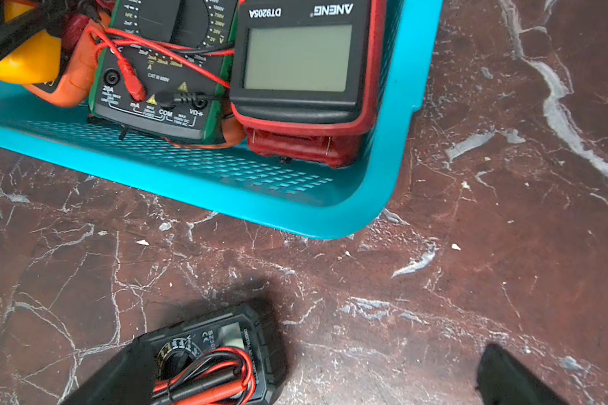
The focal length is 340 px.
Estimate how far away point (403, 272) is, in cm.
23.9
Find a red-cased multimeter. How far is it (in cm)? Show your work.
Pixel: (301, 19)
Endpoints: (238, 11), (386, 22)
Size in the image = sqrt((386 - 238)**2 + (22 - 11)**2) = 148 px
Real size ~ 8.6 cm
Distance = focal length * real size / size in the image = 340 * 8.6 / 148 = 19.8 cm
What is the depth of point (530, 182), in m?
0.222
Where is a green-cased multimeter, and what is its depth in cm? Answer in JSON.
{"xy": [171, 14], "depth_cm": 21.6}
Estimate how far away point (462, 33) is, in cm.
24.9
